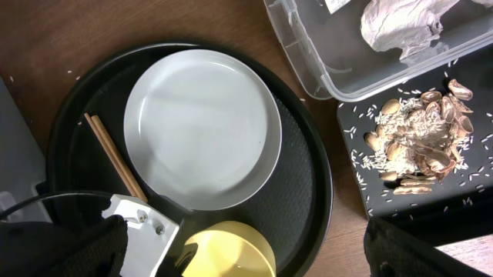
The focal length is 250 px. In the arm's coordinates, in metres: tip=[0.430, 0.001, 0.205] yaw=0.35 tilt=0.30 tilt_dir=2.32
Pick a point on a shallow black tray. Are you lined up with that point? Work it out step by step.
Shallow black tray: at (288, 208)
Spot straight below the gripper: (266, 141)
Offset right in the picture ~ 0.029 m
Offset up in the picture ~ -0.084 m
Picture right, in the arm's axes = (cos(yaw), sin(yaw)) = (cos(0.35), sin(0.35)) = (0.939, 0.343)
Picture up, in the arm's axes = (-sin(yaw), cos(yaw)) = (-0.343, 0.939)
Move = offset right * picture right + offset up * picture up = 0.029 * (0.939, 0.343) + (-0.084) * (-0.343, 0.939) = (0.056, -0.069) m
New position = tip + move = (0.430, 0.001) + (0.056, -0.069) = (0.486, -0.068) m
Distance to move = sqrt(0.056**2 + (-0.069)**2) = 0.089 m
Lined up (within 0.02 m)? 0.089 >= 0.02, so no
